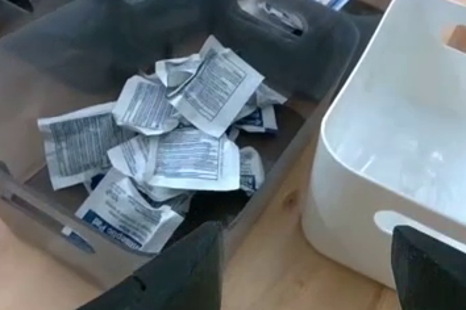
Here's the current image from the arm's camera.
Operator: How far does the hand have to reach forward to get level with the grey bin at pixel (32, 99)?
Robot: 13.8 cm
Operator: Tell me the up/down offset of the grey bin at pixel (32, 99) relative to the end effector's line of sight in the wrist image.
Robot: up 1.1 cm
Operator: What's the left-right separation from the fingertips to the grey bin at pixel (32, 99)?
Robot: left 14.5 cm
